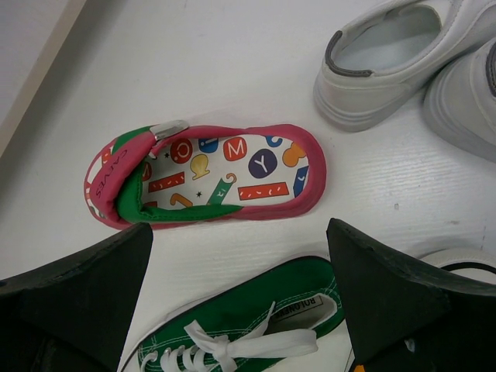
3D distance between the white sneaker at (380,60) and the flip-flop at (169,174):
216 millimeters.
the flip-flop at (169,174) aperture needed:
81 millimeters.
depth at the white sneaker at (380,60):
256 millimeters.
the green sneaker at (271,318) z distance from camera:
243 millimeters.
